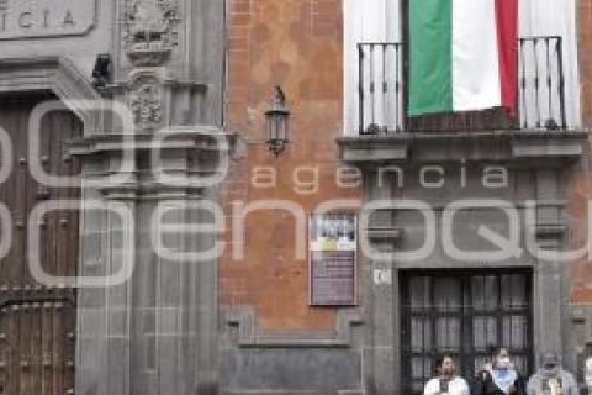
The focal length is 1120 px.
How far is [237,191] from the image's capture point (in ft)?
37.6

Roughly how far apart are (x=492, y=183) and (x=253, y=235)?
2.45 meters

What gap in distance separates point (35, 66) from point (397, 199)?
162 inches

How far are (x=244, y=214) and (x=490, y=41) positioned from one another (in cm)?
298

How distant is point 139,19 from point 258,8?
4.09 feet

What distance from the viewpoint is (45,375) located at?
1163cm

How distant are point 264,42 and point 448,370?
153 inches

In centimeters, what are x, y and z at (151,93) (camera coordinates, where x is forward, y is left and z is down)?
(1153, 149, -107)

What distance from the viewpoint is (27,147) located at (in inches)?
477

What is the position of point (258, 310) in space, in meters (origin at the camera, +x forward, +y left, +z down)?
(11.27, 0.38, 1.13)

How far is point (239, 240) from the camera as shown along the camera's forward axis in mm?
11395

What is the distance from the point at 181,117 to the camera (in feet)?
37.6

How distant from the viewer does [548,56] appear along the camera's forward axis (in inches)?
441

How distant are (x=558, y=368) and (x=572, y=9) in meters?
3.60

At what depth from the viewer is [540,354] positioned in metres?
10.7

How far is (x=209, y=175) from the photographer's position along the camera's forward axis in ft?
37.6

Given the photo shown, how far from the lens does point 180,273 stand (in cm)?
1123

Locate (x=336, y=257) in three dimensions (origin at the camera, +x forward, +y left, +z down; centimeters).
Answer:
(1120, -40, 60)
